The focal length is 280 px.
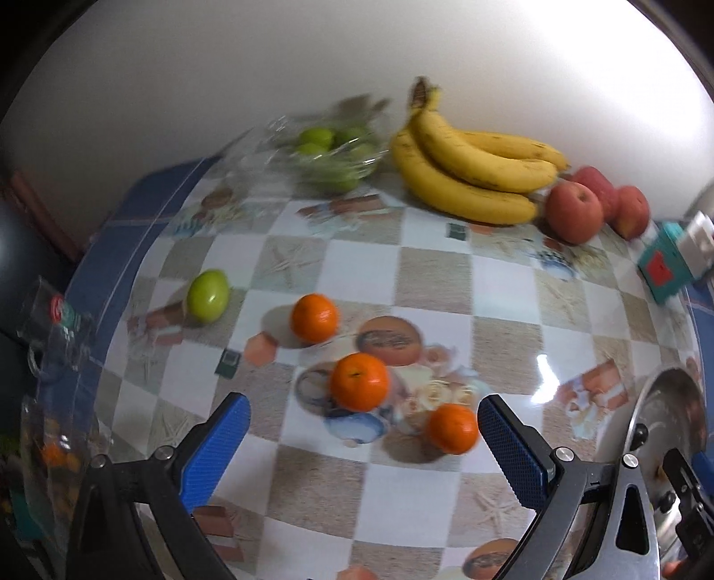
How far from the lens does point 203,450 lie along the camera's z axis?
0.069 meters

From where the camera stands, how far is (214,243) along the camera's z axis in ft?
0.867

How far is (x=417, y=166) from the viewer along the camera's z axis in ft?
0.794

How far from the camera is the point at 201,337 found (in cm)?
22.0

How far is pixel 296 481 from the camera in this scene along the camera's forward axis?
0.543 feet

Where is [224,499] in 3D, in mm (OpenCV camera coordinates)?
(-107, 144, 157)

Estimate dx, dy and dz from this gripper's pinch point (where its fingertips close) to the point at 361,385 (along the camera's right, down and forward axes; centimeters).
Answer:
(0.0, 0.9, 3.4)

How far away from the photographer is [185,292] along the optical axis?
242 millimetres

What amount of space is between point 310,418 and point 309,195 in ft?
0.774

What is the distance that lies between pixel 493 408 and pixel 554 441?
13.5cm

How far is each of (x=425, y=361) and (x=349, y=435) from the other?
0.078 meters

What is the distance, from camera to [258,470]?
169 millimetres

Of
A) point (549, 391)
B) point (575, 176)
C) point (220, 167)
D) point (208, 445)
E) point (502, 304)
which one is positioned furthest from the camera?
point (220, 167)

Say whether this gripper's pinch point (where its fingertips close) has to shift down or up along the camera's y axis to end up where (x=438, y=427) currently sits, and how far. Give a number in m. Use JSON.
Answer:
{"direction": "down", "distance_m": 0.034}

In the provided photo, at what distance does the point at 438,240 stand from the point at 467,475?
0.666 ft

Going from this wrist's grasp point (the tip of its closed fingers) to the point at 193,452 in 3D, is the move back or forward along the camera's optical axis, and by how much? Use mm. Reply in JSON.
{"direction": "back", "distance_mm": 65}

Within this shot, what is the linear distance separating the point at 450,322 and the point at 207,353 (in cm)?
20.8

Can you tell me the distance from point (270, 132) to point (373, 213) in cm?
21.1

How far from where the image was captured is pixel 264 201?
0.958ft

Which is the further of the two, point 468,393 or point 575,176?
point 575,176

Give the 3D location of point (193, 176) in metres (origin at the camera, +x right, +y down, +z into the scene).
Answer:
(-0.281, -0.230, 0.352)

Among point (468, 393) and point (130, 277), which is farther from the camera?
point (130, 277)

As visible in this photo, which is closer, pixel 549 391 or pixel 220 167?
pixel 549 391

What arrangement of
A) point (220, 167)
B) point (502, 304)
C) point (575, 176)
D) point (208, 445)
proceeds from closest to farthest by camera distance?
point (208, 445) < point (502, 304) < point (575, 176) < point (220, 167)

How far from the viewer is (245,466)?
171 mm

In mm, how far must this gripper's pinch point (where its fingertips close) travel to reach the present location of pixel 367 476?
85

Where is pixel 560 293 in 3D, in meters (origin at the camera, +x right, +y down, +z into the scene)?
(0.192, -0.020, 0.213)
